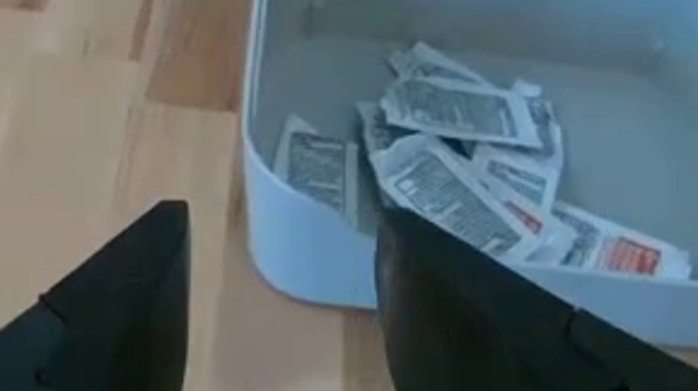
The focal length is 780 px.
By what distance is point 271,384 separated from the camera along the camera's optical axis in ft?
0.873

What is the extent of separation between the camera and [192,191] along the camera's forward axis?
11.72 inches

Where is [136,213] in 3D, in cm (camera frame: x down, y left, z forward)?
(0.7, 8.0, 28.8)

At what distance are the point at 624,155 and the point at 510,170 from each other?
0.057 metres

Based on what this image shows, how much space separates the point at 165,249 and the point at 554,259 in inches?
9.00

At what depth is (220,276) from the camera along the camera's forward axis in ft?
0.926

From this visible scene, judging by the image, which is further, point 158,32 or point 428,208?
point 158,32

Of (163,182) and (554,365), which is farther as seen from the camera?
(163,182)

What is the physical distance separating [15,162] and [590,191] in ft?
0.738

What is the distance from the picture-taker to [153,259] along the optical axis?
85 mm

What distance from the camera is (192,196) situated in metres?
0.296

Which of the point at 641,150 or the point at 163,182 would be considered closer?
the point at 163,182

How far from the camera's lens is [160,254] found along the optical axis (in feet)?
0.283

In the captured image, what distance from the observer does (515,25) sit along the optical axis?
342 mm

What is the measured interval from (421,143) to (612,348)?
0.768 feet

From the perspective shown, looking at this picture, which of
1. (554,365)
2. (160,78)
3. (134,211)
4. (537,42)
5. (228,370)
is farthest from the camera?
(537,42)

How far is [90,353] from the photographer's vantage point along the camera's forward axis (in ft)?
0.208

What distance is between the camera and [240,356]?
0.269 metres

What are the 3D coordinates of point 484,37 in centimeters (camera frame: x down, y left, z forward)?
(-6.9, -5.7, 34.6)

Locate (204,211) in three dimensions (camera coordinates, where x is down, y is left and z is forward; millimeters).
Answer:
(6, 55, 294)

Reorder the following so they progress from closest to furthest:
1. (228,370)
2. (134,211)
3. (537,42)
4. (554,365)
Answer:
(554,365)
(228,370)
(134,211)
(537,42)

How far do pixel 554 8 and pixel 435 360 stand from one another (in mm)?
273
